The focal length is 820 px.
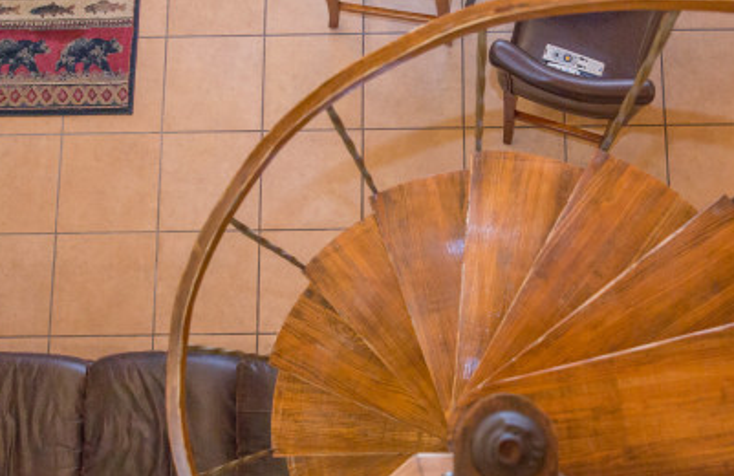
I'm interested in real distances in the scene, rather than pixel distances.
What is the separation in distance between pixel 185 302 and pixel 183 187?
1278mm

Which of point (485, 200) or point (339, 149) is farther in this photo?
point (339, 149)

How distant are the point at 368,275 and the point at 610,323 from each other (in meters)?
0.75

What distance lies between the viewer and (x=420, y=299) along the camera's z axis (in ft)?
7.06

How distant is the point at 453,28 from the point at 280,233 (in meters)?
1.70

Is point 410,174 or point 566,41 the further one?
point 410,174

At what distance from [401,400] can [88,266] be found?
1.67 metres

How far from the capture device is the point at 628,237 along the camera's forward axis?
1971 mm

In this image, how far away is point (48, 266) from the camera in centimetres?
337

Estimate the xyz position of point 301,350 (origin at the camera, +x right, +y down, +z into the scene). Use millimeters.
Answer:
(-171, 305, 2321)

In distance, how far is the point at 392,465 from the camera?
223 cm

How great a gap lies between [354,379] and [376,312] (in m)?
0.19

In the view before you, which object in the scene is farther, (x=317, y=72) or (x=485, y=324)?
(x=317, y=72)

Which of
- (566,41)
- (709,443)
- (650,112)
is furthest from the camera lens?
(650,112)

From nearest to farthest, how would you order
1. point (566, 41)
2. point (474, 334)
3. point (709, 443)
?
point (709, 443), point (474, 334), point (566, 41)

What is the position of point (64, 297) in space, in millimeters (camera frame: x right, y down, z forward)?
(-1129, 217, 3339)

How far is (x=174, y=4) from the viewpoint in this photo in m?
3.39

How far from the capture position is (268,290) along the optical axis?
320cm

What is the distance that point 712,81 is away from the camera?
9.90ft

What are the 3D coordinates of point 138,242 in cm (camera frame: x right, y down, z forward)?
(-86, 1, 332)

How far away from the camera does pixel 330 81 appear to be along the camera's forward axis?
179cm

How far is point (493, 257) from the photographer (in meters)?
2.07

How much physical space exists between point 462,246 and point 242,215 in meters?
1.25
